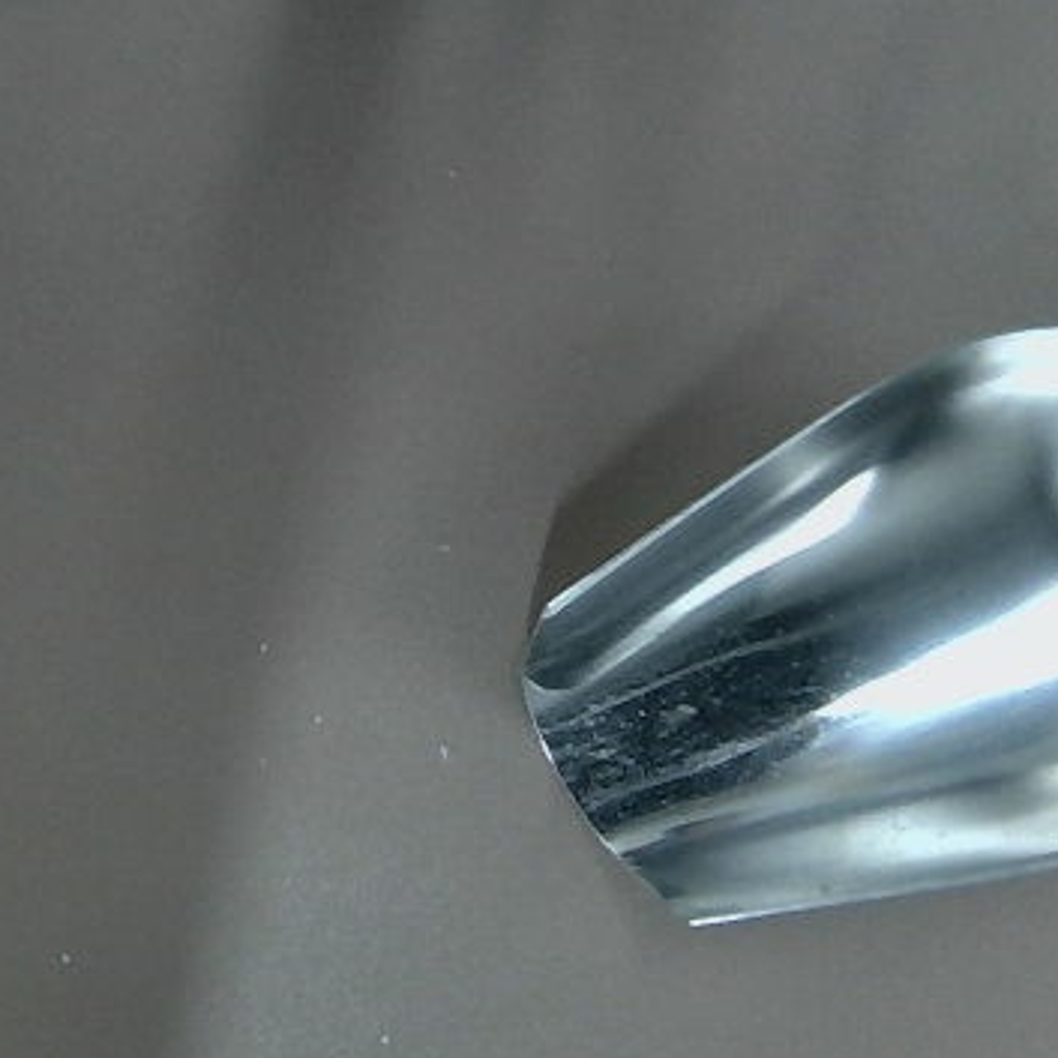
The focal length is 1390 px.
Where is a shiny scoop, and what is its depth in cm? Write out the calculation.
Location: (984, 633)
Edge pixels: (882, 384), (981, 878)
Size in the image = sqrt((981 - 882)^2 + (878 - 384)^2) = 504 px
Real size ≈ 9.8 cm
Distance from the camera = focal length * real size / size in the image = 1390 * 9.8 / 504 = 27.0 cm
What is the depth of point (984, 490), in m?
0.26
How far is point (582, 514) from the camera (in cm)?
28.5
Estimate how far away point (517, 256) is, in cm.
28.2
